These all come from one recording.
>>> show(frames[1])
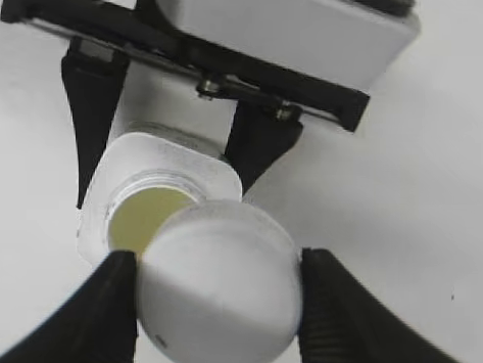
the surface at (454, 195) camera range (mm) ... 327
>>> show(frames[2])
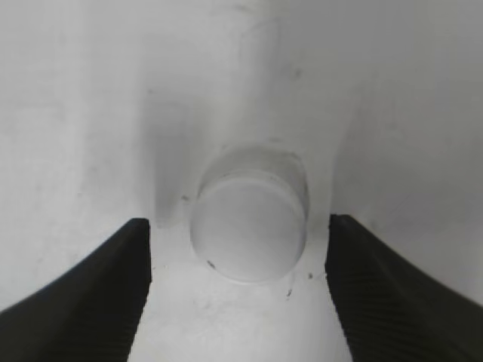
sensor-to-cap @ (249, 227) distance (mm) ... 122
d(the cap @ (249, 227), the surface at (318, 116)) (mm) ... 42
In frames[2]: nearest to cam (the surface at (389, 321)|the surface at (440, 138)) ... surface at (389, 321)
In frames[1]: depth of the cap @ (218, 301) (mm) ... 114
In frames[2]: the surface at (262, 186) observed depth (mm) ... 118
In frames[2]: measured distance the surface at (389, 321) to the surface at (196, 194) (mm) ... 76
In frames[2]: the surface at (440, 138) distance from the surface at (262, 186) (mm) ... 58
